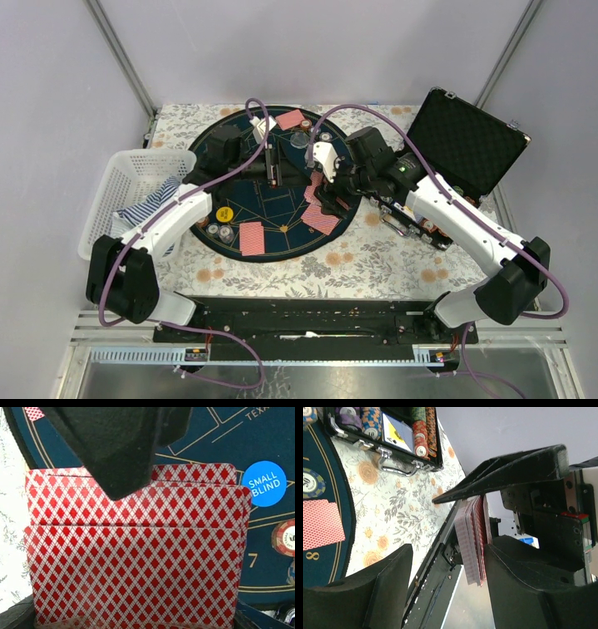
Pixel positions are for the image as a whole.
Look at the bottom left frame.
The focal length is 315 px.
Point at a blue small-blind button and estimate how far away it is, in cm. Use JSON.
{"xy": [264, 483], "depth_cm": 34.6}
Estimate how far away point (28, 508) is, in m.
0.096
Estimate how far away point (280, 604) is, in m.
0.361
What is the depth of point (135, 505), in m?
0.092
